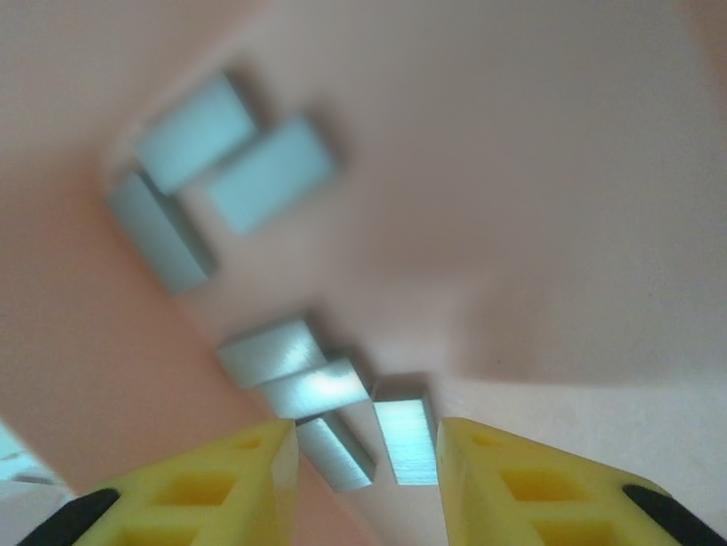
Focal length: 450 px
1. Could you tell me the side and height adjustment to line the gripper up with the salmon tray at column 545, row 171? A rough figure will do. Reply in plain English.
1 in to the right and 2 in up, then it's aligned.
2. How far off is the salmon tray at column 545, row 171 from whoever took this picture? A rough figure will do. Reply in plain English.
That's 3 in.
